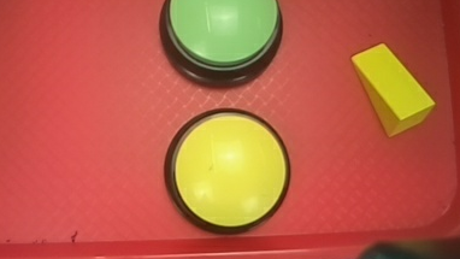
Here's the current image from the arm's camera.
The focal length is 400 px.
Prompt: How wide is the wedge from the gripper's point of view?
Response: approximately 3.4 centimetres

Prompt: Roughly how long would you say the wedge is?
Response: approximately 6.7 centimetres

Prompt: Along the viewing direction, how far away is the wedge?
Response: approximately 28.0 centimetres

